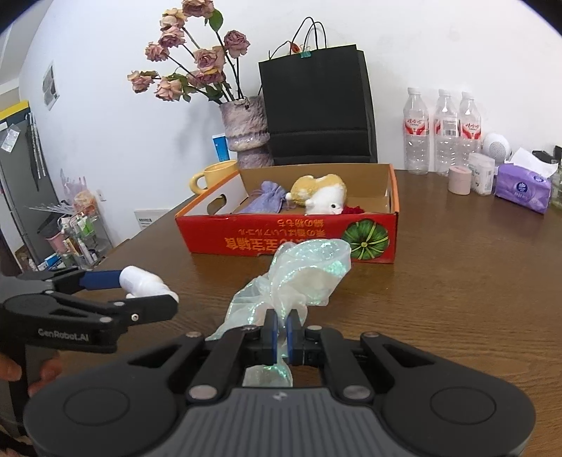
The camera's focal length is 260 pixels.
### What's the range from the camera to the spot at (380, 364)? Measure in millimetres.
68 millimetres

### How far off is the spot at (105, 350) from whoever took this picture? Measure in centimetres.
11.0 centimetres

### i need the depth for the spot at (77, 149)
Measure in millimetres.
1280 millimetres

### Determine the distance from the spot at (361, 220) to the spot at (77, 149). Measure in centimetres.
191.8 centimetres

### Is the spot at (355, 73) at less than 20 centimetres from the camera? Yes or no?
no

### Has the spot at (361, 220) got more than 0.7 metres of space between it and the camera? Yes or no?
no

